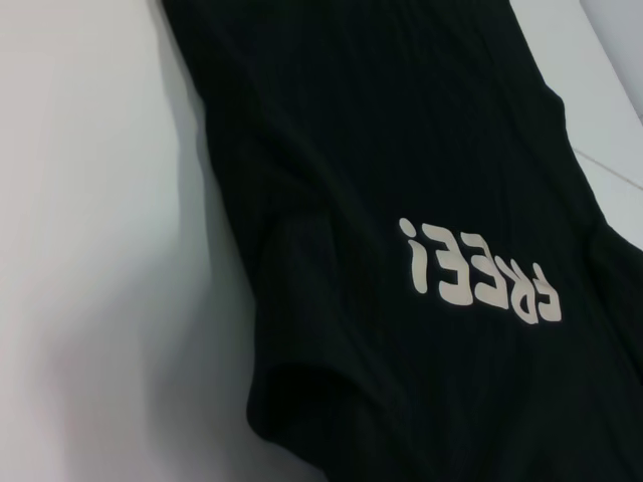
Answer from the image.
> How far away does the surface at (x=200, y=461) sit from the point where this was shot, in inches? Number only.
8.2
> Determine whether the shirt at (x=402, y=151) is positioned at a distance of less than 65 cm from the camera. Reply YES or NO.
YES
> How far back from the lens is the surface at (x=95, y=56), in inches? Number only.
10.3
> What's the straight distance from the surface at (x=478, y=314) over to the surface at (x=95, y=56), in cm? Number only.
25.2
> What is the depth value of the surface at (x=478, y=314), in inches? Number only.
14.6
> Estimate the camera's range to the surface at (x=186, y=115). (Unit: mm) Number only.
281
